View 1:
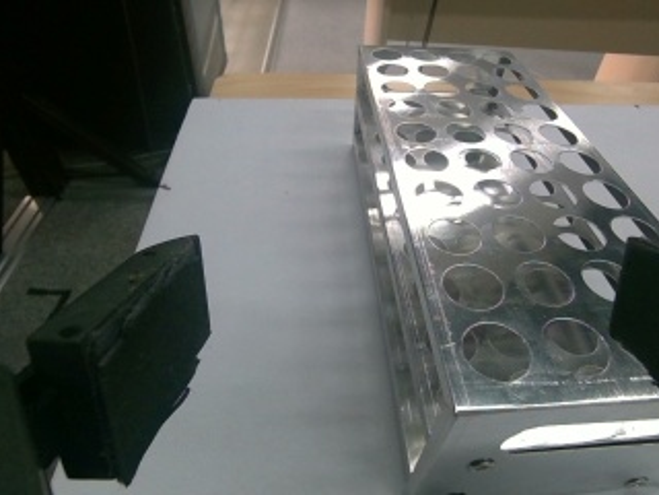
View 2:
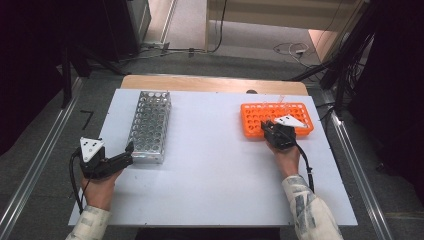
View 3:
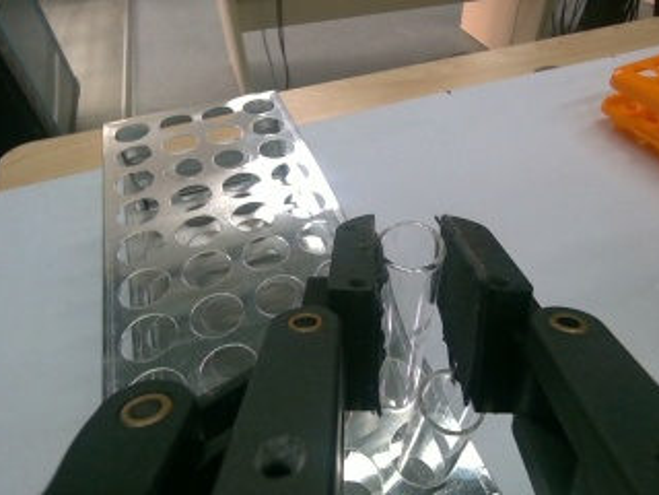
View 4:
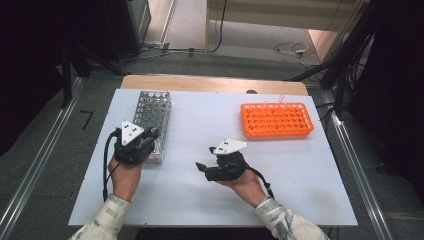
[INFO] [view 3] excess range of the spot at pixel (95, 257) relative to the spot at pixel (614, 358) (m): 0.23
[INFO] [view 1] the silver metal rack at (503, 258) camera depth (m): 0.15
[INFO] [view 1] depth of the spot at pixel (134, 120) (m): 1.32
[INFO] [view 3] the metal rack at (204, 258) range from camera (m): 0.18
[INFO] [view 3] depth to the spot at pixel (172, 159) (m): 0.23
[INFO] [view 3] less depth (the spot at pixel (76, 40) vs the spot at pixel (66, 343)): spot at pixel (66, 343)
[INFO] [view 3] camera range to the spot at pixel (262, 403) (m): 0.06
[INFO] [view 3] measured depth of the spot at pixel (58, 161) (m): 0.41
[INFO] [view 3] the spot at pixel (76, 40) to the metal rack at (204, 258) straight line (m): 2.69
